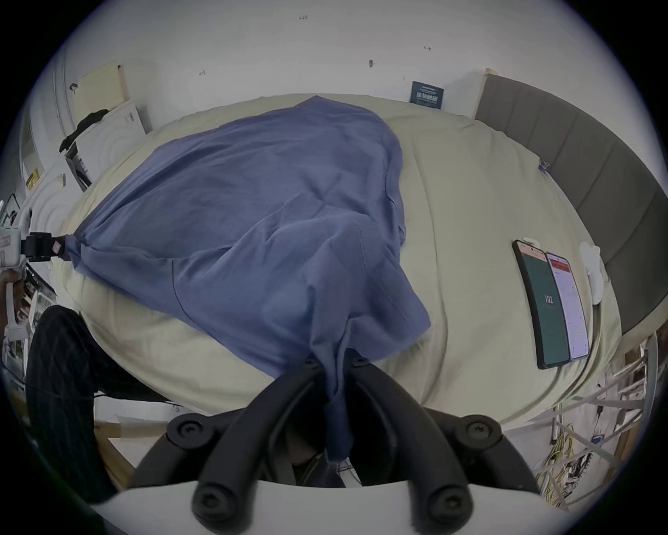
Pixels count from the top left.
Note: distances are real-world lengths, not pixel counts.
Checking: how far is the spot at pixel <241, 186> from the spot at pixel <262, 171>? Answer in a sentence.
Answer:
From the spot at pixel <241, 186> to the spot at pixel <262, 171> it is 3.9 centimeters.
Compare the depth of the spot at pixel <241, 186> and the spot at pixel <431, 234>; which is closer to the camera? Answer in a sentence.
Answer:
Of the spot at pixel <241, 186> and the spot at pixel <431, 234>, the shallower in depth is the spot at pixel <431, 234>.
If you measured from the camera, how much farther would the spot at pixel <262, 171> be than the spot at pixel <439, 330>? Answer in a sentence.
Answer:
The camera's distance to the spot at pixel <262, 171> is greater than its distance to the spot at pixel <439, 330> by 10.9 centimeters.
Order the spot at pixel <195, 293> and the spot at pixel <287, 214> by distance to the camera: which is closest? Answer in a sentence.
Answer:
When the spot at pixel <195, 293> and the spot at pixel <287, 214> are compared by distance to the camera, the closer is the spot at pixel <195, 293>.
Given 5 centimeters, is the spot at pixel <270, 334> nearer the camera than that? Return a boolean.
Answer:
False
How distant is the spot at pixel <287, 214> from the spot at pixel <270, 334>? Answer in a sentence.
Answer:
The spot at pixel <287, 214> lies at a distance from the spot at pixel <270, 334> of about 11.5 centimeters.
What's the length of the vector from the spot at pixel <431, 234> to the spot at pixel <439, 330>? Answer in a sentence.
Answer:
The actual distance between the spot at pixel <431, 234> and the spot at pixel <439, 330> is close to 10.0 centimeters.
